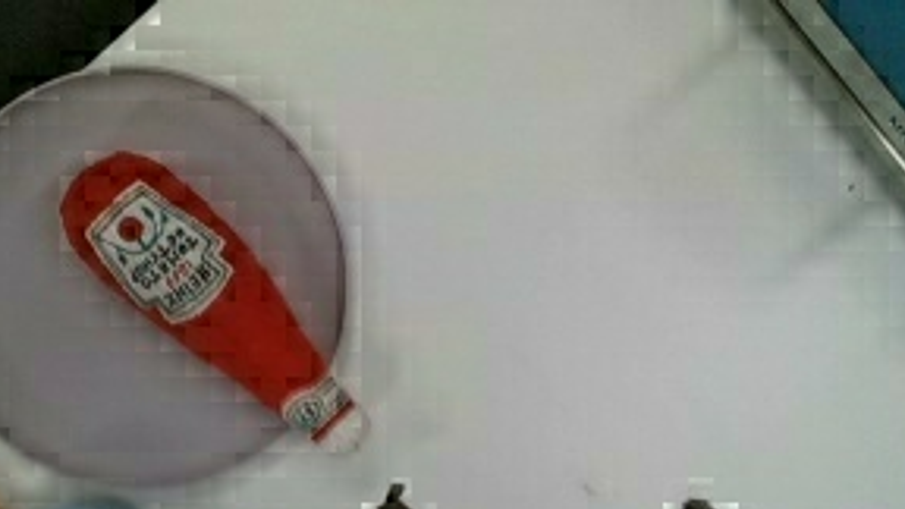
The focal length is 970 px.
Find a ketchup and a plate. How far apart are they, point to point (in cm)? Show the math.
Ketchup: at (202, 290), depth ≈ 53.7 cm
Plate: at (26, 344), depth ≈ 56.9 cm
Gap in the image plane ≈ 11.2 cm
Depth gap = 56.9 - 53.7 = 3.2 cm
Total distance = √(gap in the image plane² + depth gap²) = √(11.2² + 3.2²) = 11.6 cm
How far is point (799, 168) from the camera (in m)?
0.589
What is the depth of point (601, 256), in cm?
58.4
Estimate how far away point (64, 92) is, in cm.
55.4
